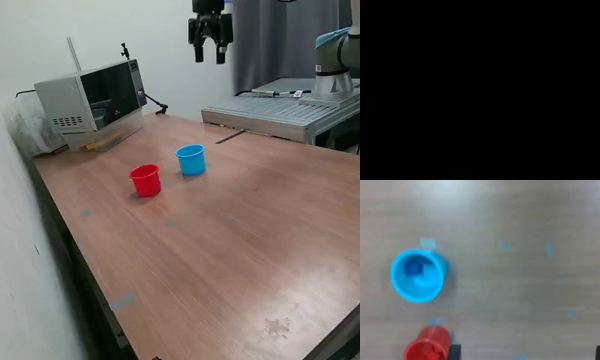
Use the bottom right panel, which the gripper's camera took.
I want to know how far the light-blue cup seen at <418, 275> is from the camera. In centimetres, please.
50.0 centimetres
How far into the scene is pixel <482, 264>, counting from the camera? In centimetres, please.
49.0 centimetres
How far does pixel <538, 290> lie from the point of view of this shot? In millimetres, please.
498 millimetres
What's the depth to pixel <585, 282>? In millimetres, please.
487 millimetres
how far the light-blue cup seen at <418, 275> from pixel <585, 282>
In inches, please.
14.0 inches
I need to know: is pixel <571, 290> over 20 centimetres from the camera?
yes
